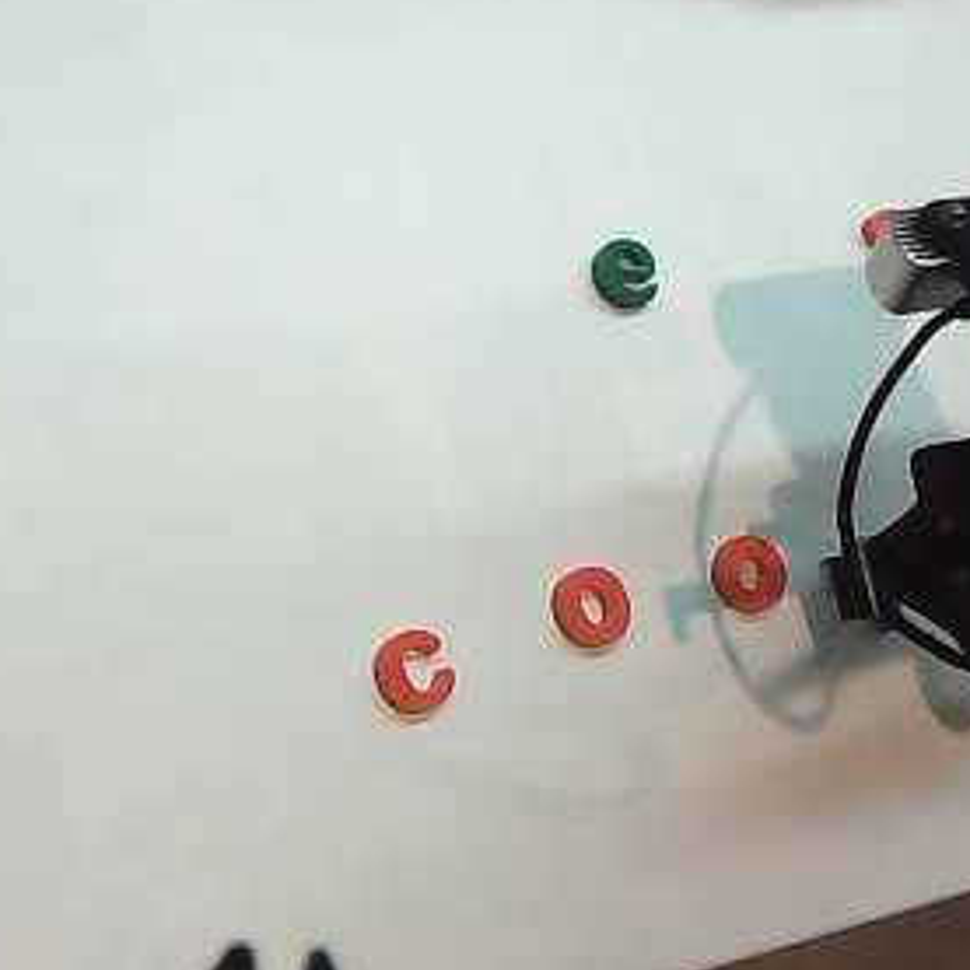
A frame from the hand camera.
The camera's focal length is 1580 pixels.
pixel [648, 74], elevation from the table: 0.0 in
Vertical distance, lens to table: 17.1 in
